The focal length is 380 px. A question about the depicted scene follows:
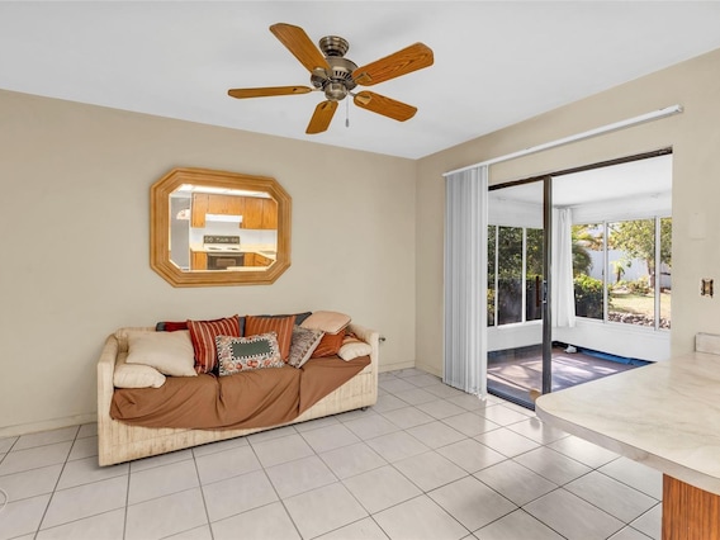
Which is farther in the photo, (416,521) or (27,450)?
(27,450)

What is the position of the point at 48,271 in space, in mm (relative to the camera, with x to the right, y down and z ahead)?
(-2438, 15, 3116)

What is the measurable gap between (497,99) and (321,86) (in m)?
1.52

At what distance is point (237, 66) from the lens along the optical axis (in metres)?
2.56

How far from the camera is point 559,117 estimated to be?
3066 millimetres

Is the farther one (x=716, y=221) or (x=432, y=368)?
(x=432, y=368)

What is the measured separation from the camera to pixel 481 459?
2582 millimetres

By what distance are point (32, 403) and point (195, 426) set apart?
145cm

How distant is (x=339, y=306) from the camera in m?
4.31

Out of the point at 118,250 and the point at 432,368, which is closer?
the point at 118,250

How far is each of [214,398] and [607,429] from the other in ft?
8.08

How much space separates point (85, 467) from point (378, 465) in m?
1.90

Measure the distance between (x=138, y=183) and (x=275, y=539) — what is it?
2946 millimetres

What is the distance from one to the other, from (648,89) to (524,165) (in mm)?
1050

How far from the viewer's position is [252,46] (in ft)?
7.59

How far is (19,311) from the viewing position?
3048 millimetres

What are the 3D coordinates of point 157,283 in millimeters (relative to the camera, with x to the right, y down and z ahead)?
(-1780, 117, 3468)

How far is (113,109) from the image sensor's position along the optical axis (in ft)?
10.7

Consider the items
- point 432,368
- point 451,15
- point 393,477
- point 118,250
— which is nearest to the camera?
point 451,15

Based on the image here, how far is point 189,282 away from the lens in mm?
3569

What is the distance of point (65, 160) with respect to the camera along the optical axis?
314cm

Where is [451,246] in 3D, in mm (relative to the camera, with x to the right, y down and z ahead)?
(998, -254, 4122)

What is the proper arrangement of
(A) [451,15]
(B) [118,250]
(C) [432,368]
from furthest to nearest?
(C) [432,368]
(B) [118,250]
(A) [451,15]
